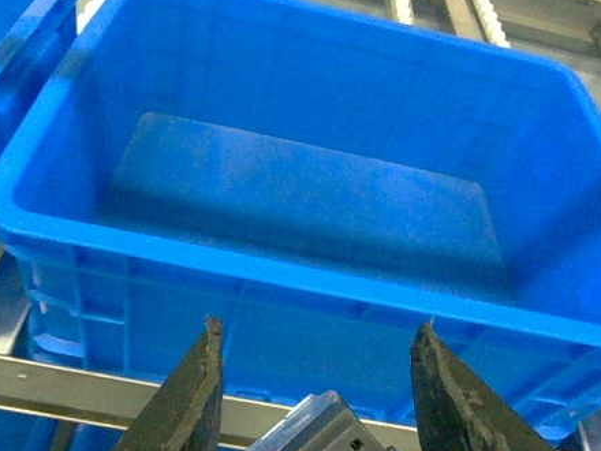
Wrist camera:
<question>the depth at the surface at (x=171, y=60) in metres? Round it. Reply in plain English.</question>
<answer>The depth of the surface at (x=171, y=60) is 0.55 m.</answer>
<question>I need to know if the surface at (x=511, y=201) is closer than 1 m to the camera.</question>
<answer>Yes.</answer>
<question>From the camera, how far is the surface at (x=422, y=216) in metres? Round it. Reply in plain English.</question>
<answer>The surface at (x=422, y=216) appears at a camera distance of 0.60 m.</answer>
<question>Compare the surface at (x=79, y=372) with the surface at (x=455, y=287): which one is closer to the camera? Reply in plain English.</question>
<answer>In this photo, of the surface at (x=79, y=372) and the surface at (x=455, y=287), the one closer to the camera is the surface at (x=79, y=372).</answer>
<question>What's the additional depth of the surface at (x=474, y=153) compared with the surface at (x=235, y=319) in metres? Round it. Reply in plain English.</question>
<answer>The depth of the surface at (x=474, y=153) minus the depth of the surface at (x=235, y=319) comes out to 0.30 m.</answer>
